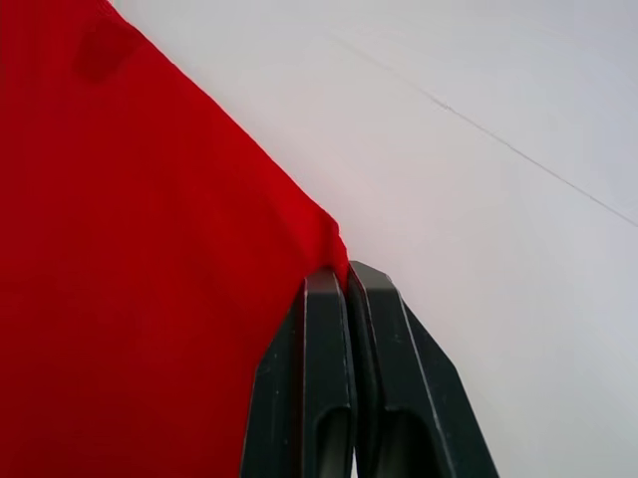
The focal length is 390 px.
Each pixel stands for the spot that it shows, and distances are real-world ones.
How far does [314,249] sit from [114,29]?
7.07 inches

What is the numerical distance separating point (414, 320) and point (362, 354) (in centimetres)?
1.1

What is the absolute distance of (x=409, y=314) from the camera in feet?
0.23

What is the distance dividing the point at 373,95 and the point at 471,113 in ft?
0.20

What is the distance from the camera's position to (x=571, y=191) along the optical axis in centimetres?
21.1

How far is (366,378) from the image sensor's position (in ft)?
0.20

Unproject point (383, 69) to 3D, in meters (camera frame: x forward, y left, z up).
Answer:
(0.255, -0.041, 0.110)

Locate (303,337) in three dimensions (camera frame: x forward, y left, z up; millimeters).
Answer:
(64, 3, -17)

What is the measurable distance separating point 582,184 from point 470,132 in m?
0.07

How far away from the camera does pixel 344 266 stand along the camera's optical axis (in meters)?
0.09

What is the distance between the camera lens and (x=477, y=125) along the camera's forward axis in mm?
233

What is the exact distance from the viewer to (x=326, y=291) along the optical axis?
2.91 inches

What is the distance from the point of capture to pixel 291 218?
0.11 m

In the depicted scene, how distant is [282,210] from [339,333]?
54 mm

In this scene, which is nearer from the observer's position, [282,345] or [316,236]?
[282,345]

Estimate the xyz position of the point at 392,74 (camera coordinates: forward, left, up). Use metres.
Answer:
(0.253, -0.047, 0.106)

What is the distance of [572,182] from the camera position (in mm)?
215

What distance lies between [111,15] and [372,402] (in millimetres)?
234

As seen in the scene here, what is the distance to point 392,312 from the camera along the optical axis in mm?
68
